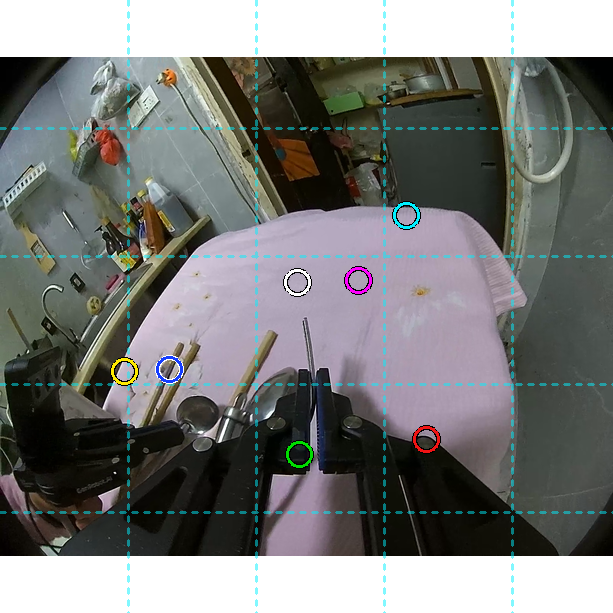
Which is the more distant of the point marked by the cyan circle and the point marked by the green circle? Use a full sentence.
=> From the camera's viewpoint, the farther of the point marked by the cyan circle and the point marked by the green circle is the point marked by the cyan circle.
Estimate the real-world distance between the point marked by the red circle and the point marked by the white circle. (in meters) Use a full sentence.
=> Measured point to point, the point marked by the red circle and the point marked by the white circle are 0.203 m apart.
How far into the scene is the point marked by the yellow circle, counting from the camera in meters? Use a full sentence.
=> Judging by eye, the point marked by the yellow circle is 0.288 m from the camera.
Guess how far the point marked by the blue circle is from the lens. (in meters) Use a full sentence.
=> Measured from the camera, the point marked by the blue circle is 0.238 m away.
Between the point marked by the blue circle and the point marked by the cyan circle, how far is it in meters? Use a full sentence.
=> The point marked by the blue circle lies at a distance from the point marked by the cyan circle of about 0.333 m.
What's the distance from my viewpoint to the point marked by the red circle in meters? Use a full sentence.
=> In this image, the depth of the point marked by the red circle is roughly 0.064 m.
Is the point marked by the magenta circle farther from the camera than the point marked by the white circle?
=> No.
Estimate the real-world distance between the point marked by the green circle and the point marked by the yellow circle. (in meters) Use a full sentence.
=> The point marked by the green circle and the point marked by the yellow circle are 0.372 m apart.
